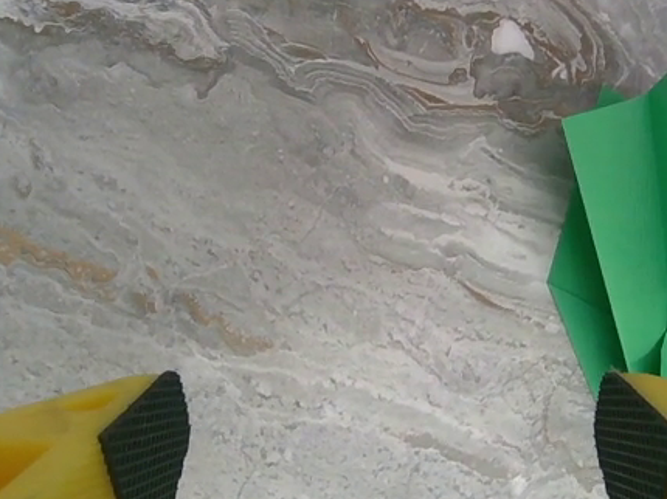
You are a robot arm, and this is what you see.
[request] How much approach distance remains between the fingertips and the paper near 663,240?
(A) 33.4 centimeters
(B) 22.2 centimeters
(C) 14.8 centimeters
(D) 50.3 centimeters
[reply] C
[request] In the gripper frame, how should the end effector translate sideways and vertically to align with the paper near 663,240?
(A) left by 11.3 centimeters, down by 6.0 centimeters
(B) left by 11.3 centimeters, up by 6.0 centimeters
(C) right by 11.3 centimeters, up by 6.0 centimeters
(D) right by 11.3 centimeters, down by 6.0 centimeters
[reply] D
